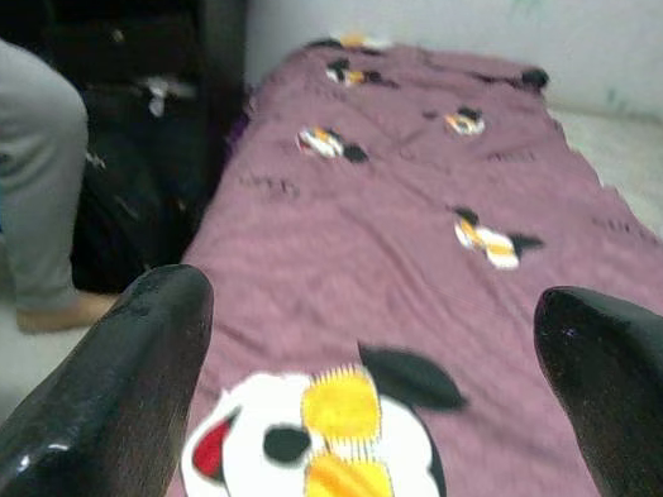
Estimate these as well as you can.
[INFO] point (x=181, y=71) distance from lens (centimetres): 105.1
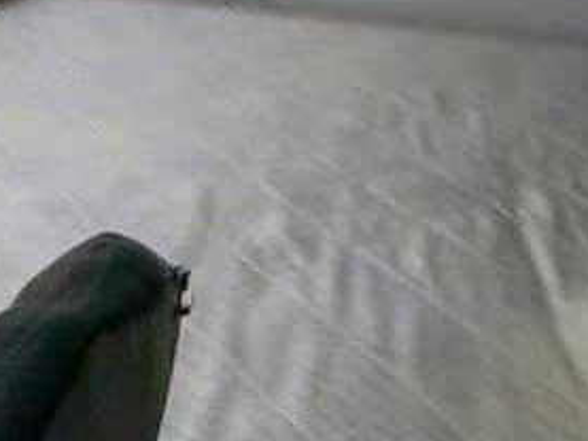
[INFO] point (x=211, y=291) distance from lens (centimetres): 76.0
